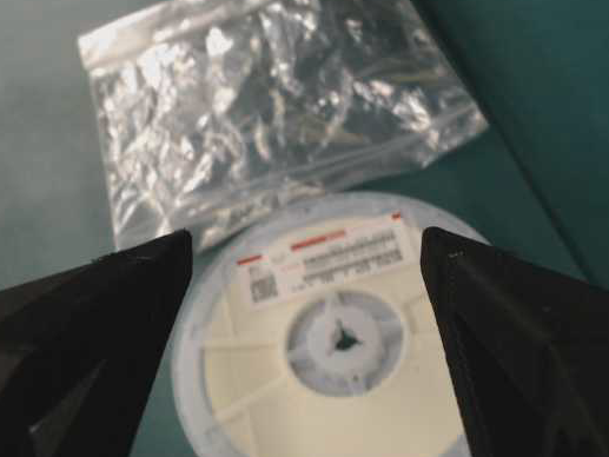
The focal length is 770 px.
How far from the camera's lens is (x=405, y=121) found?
0.459 m

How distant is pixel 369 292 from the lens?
0.402 meters

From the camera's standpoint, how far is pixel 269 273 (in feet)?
1.379

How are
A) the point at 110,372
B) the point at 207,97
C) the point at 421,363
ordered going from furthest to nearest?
1. the point at 207,97
2. the point at 421,363
3. the point at 110,372

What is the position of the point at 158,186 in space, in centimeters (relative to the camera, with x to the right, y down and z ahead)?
(-8.9, -2.6, 46.8)

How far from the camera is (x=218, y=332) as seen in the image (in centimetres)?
40.6

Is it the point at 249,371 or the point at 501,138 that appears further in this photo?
the point at 501,138

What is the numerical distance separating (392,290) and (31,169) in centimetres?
25.4

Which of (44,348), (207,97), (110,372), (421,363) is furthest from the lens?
(207,97)

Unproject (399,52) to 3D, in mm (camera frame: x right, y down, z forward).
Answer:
(61, -113, 489)

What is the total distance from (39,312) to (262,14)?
1.497 feet

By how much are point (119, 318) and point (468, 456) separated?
0.267m

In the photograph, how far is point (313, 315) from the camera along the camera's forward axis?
40.1 cm

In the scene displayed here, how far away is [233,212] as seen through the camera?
0.448 m

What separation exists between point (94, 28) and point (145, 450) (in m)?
0.321

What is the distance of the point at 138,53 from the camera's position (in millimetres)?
536

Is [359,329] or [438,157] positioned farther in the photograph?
[438,157]

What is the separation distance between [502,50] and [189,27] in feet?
0.707

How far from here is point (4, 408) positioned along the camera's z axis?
84 millimetres

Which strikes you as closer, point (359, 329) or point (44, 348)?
point (44, 348)

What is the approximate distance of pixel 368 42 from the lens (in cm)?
49.8

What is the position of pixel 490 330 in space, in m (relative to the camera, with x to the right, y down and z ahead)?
(0.026, 0.014, 0.108)

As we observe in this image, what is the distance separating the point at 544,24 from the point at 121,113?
281 millimetres
